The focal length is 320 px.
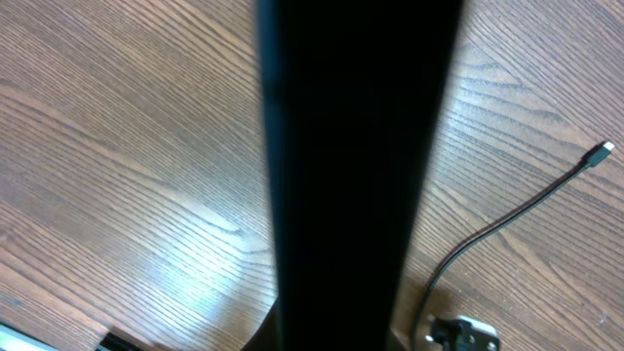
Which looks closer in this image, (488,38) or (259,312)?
(488,38)

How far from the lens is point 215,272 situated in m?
0.36

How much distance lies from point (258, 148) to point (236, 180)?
0.137 feet

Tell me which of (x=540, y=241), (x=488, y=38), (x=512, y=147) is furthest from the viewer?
(x=540, y=241)

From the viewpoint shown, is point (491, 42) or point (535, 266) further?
point (535, 266)

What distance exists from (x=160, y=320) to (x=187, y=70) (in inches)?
11.33

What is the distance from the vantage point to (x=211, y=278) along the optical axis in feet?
1.18

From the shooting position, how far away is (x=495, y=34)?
0.29 m

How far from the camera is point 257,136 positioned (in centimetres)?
31.9

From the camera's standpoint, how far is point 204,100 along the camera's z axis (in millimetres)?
311

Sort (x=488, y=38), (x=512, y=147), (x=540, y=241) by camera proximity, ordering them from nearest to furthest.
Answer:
(x=488, y=38) < (x=512, y=147) < (x=540, y=241)

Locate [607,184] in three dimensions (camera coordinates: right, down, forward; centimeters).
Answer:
(30.5, 0.9, 32.4)

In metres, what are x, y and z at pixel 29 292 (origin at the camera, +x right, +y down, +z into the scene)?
(-0.331, 0.137, 0.367)

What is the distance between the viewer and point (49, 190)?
0.34m

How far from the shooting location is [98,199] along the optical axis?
33.8 cm

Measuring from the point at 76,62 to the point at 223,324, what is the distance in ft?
1.04

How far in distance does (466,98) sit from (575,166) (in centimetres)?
13.7

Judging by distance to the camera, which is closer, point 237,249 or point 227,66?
point 227,66

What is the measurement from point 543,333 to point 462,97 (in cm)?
29.6

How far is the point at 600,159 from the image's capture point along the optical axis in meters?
0.32

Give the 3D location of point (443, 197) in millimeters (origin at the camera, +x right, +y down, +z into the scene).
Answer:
(136, 22, 330)

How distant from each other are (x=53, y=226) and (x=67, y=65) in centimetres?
17.5

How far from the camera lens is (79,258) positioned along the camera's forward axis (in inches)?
13.98
